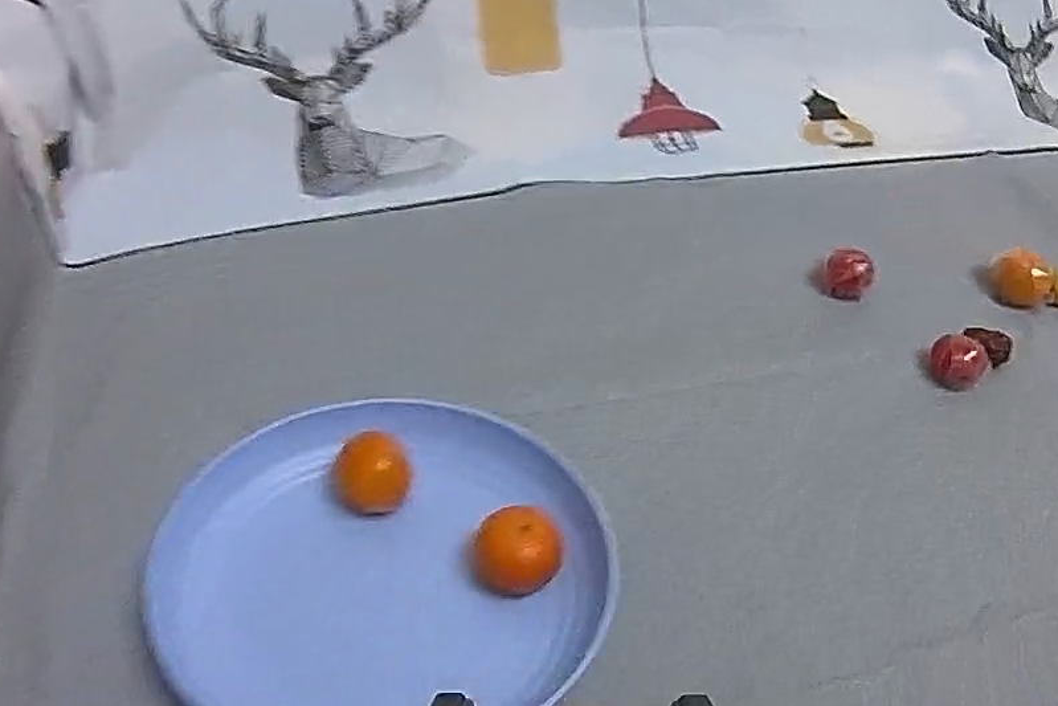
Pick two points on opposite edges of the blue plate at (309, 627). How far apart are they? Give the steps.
Real span ≈ 20.2 cm
Opposite edges: (148, 627), (606, 524)
Span in pixels = √((606 - 148)² + (627 - 524)²) = 469 px
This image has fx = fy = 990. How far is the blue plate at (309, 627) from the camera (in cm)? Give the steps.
Depth = focal length · real span / span in pixels = 990 · 20.2 / 469 = 42.6 cm
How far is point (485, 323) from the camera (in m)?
0.563
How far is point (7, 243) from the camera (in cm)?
48.3
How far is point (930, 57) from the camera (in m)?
0.778
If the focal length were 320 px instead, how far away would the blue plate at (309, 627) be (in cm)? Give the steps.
Depth = focal length · real span / span in pixels = 320 · 20.2 / 469 = 13.8 cm
